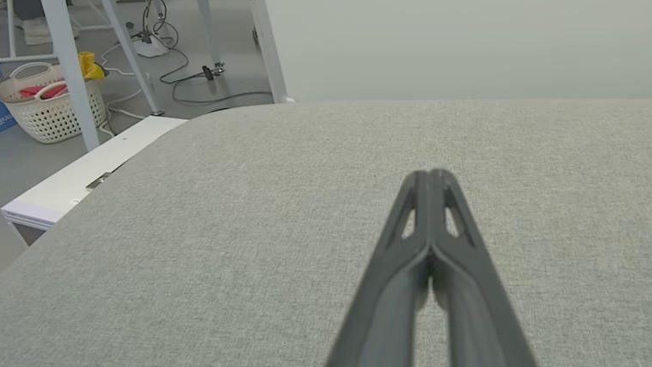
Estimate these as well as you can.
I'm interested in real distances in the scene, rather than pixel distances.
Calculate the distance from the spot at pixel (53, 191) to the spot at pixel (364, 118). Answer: 63.7 cm.
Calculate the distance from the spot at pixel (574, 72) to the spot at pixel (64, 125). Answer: 140.5 cm.
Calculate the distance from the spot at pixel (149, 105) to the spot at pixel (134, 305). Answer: 133.7 cm.
